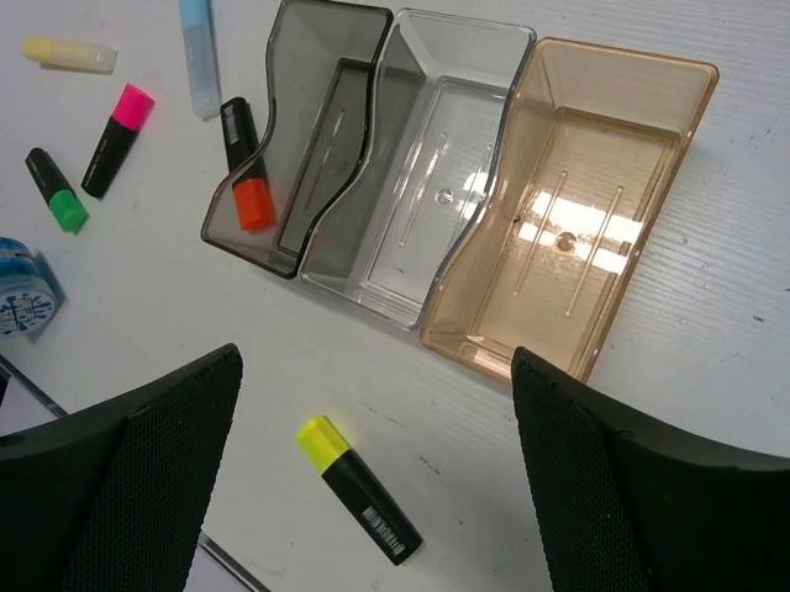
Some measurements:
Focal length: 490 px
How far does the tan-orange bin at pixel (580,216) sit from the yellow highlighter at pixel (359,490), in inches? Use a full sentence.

From the yellow highlighter at pixel (359,490) to the tan-orange bin at pixel (580,216) it is 8.5 inches.

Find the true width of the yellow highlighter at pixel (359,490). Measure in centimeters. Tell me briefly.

The yellow highlighter at pixel (359,490) is roughly 2.7 centimeters across.

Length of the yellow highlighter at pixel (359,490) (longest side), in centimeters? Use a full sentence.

From one end to the other, the yellow highlighter at pixel (359,490) is roughly 10.7 centimeters.

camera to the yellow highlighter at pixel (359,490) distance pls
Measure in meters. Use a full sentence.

The yellow highlighter at pixel (359,490) lies at roughly 0.309 meters from the camera.

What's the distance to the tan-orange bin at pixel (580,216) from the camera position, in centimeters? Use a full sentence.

The tan-orange bin at pixel (580,216) lies at roughly 27.6 centimeters from the camera.

